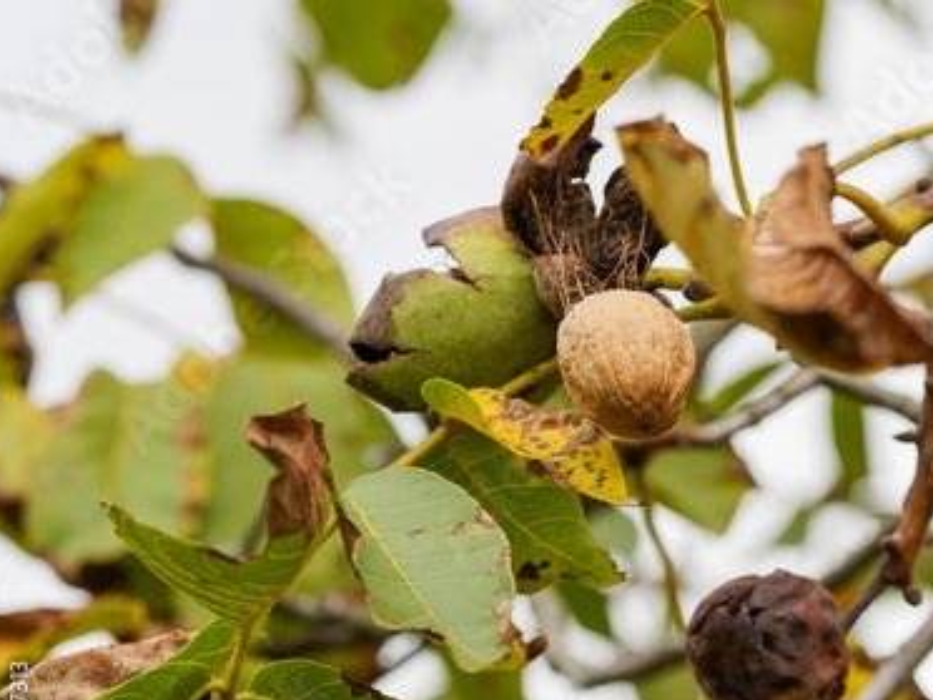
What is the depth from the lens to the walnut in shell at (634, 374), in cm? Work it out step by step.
Edge pixels: (625, 290), (625, 440)
Physical size across the line of sight ≈ 4.0 cm
Apparent size = 440 - 290 = 150 px
Focal length ≈ 3580 px
Distance = focal length · physical size / apparent size = 3580 · 4.0 / 150 = 95.5 cm
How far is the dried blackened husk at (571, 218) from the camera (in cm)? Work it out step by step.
Edge pixels: (575, 133), (655, 292)
Physical size across the line of sight ≈ 5.0 cm
Apparent size = √((655 - 575)² + (292 - 133)²) = 178 px
Distance = focal length · physical size / apparent size = 3580 · 5.0 / 178 = 100.6 cm
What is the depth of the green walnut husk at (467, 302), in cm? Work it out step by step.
Edge pixels: (345, 378), (537, 294)
Physical size across the line of sight ≈ 5.9 cm
Apparent size = √((537 - 345)² + (378 - 294)²) = 210 px
Distance = focal length · physical size / apparent size = 3580 · 5.9 / 210 = 100.6 cm
